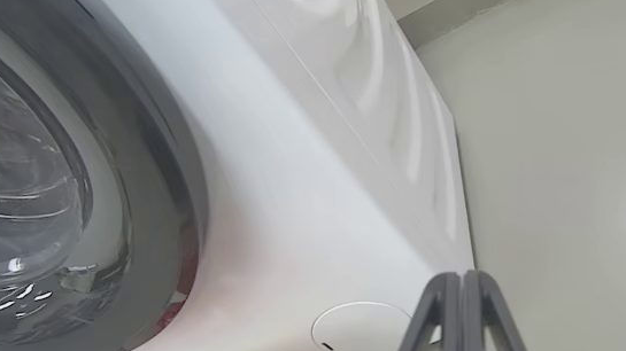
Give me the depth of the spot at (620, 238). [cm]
58.1
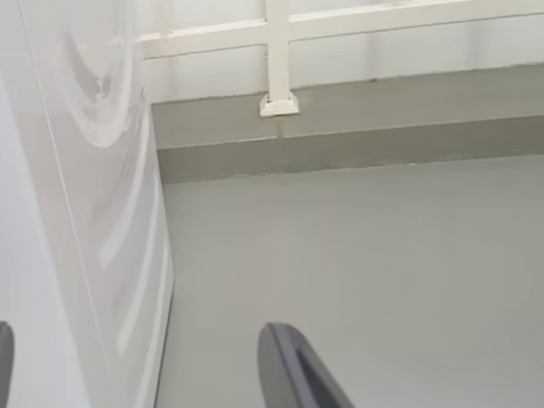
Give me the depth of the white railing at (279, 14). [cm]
125.6
